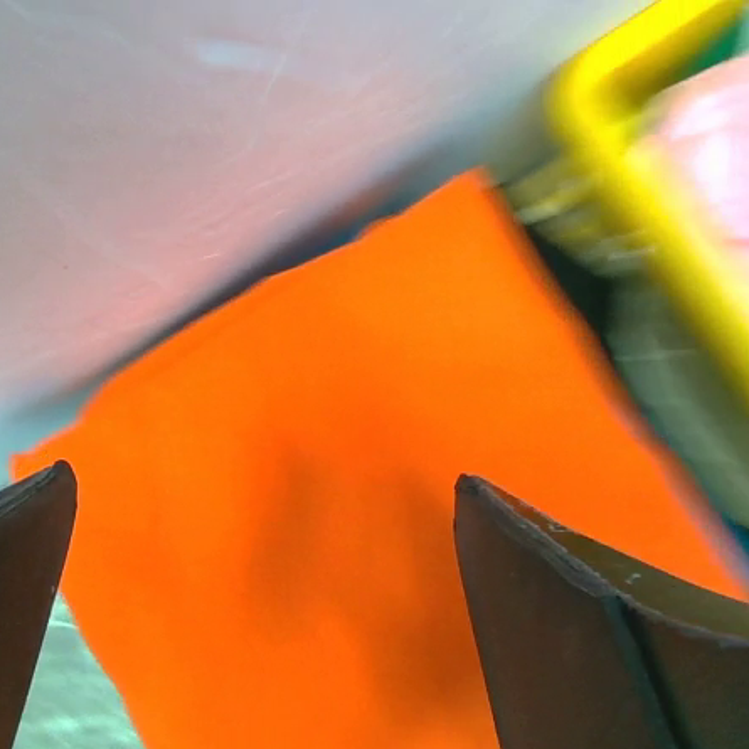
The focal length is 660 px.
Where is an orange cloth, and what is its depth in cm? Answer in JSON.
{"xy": [263, 579], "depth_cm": 23.2}
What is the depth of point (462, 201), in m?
0.23
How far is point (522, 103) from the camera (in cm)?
24.2
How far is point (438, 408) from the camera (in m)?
0.22
